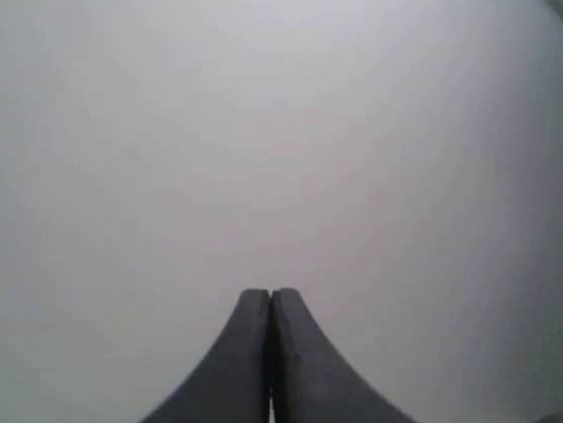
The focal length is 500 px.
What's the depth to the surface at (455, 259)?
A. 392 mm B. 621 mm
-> B.
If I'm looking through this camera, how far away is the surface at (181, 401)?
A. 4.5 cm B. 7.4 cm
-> B.
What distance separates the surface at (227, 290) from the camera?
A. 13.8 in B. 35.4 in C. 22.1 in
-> C.
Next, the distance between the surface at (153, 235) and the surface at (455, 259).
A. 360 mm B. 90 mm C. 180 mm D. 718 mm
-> A.
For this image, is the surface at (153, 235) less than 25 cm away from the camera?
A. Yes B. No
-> B.
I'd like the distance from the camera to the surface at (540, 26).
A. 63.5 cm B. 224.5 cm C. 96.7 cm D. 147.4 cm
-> A.
